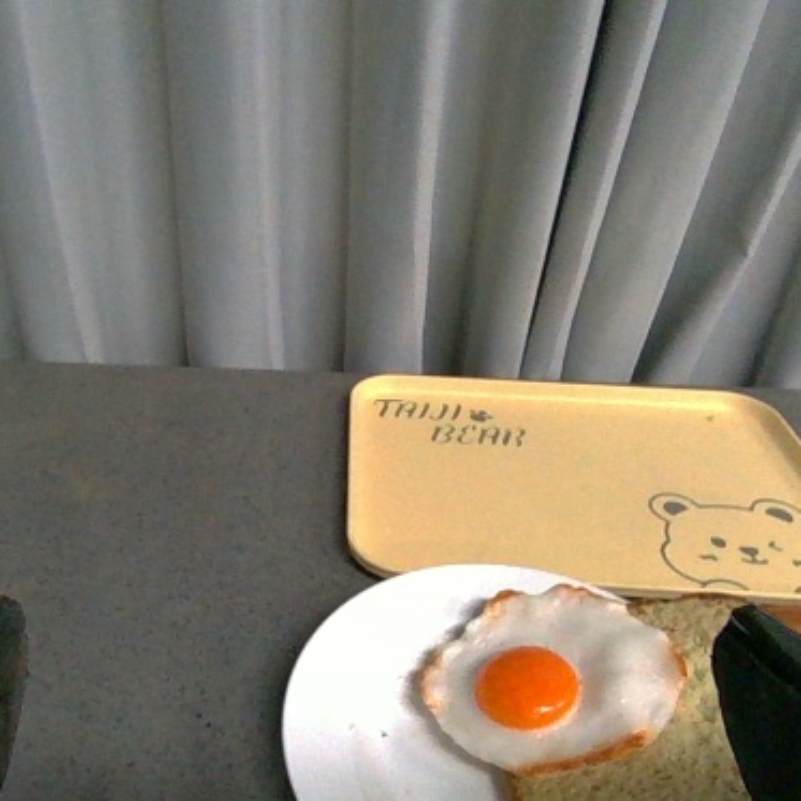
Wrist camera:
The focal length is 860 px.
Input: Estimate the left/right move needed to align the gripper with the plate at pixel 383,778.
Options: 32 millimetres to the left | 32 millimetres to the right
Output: 32 millimetres to the right
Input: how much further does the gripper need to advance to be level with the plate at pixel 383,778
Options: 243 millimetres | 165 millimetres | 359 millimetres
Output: 165 millimetres
